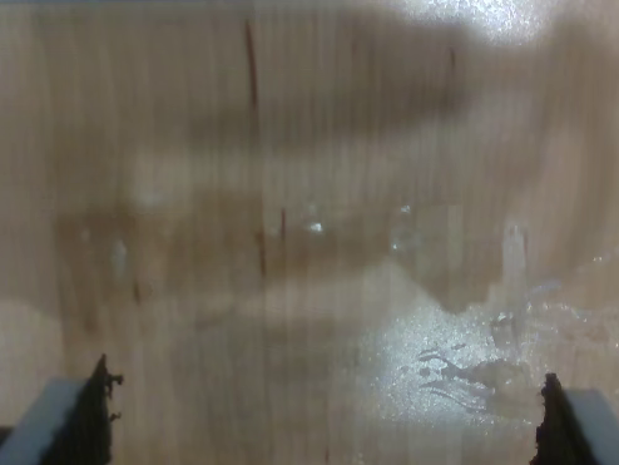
What's the depth of pixel (50, 231) in this frame (centimeters)?
Answer:
16.2 centimeters
What's the depth of pixel (162, 164) in this frame (centimeters)?
Answer:
16.0 centimeters
What's the depth of pixel (107, 83) in this frame (centimeters)?
Answer:
15.5 centimeters
What's the depth of pixel (452, 312) in this frame (centimeters)?
Answer:
17.2 centimeters
What's the depth of pixel (550, 184) in this frame (centimeters)?
Answer:
16.6 centimeters
